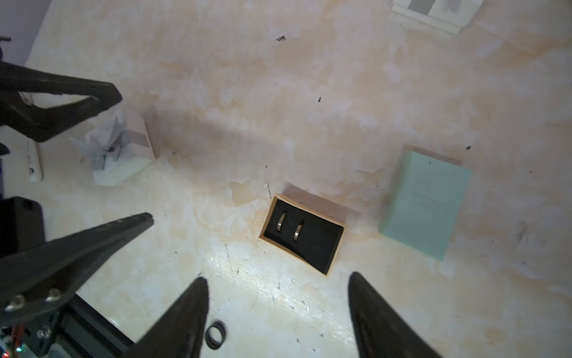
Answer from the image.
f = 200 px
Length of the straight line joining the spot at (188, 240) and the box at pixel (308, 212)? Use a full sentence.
The spot at (188, 240) and the box at pixel (308, 212) sit about 6.4 inches from each other.
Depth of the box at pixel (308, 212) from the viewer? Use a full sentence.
Relative to the camera, the box at pixel (308, 212) sits at a depth of 8.1 inches.
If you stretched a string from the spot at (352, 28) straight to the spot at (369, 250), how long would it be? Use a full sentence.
distance from the spot at (352, 28) to the spot at (369, 250) is roughly 9.3 inches
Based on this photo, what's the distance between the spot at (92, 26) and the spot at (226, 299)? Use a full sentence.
The direct distance between the spot at (92, 26) and the spot at (226, 299) works out to 19.9 inches.
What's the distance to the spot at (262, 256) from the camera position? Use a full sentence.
The spot at (262, 256) lies at roughly 9.1 inches from the camera.
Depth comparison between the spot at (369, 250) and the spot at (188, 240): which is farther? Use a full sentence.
Seen from the camera, of the spot at (369, 250) and the spot at (188, 240) the further one is the spot at (188, 240).
